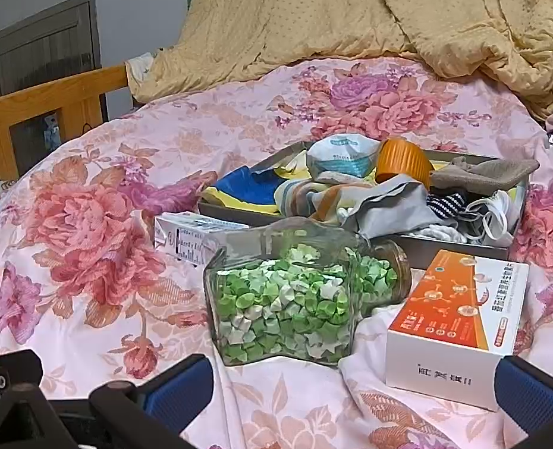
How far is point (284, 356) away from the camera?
1.016ft

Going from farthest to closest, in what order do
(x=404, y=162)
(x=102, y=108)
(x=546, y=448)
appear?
(x=102, y=108) > (x=404, y=162) > (x=546, y=448)

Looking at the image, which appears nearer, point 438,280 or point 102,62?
point 438,280

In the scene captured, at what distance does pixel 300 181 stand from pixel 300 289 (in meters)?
0.206

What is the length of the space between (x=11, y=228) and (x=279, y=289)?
1.126 ft

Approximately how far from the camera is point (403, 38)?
89.5 centimetres

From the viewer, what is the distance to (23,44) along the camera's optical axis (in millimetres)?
1821

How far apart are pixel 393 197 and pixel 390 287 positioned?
0.087m

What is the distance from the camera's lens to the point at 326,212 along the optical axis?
43.6 cm

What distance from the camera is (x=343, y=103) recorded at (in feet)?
2.764

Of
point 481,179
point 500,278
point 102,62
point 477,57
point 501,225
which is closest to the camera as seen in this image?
point 500,278

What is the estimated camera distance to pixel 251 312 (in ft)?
1.000

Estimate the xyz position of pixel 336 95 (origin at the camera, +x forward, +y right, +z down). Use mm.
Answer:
(861, 114, -261)

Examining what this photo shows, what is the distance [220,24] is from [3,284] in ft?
3.549

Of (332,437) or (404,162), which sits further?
(404,162)

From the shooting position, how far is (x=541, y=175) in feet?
1.649

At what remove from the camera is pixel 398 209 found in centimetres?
37.5

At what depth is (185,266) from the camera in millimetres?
415

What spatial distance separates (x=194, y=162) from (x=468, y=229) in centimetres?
43.8

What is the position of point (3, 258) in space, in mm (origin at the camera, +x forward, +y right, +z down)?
(394, -287, 30)

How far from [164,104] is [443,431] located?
75.3cm

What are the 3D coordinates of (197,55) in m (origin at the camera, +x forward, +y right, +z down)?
(1.148, -0.232, -0.465)

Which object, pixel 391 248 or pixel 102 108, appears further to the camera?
pixel 102 108
